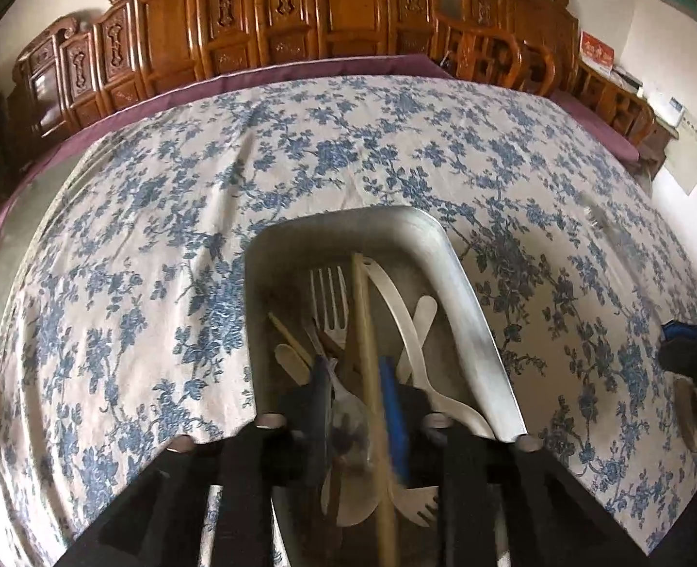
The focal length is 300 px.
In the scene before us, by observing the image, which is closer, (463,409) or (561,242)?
(463,409)

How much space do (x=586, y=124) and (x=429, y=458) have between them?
1.176 meters

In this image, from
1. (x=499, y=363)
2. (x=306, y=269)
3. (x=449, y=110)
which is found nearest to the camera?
(x=499, y=363)

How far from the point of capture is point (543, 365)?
0.182 metres

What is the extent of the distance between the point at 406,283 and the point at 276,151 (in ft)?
0.730

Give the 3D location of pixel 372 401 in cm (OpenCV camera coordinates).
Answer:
(1.3, 6.4, 15.3)

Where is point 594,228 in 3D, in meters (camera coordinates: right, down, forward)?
(0.296, -0.068, 0.264)

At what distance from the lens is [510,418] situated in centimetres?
12.2

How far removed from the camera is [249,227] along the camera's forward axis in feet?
0.816

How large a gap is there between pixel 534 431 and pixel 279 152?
1.190ft

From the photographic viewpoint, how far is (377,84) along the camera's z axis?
44.1 centimetres

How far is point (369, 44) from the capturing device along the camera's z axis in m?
0.866

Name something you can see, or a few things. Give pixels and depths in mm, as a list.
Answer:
- metal tray (472, 309): 151 mm
- blue-flowered tablecloth (137, 251): 238 mm

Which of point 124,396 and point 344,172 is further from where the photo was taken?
point 344,172

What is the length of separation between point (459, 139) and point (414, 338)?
298mm

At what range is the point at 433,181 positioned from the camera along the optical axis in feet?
0.943

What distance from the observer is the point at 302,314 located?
0.196 meters

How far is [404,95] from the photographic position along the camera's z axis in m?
0.415
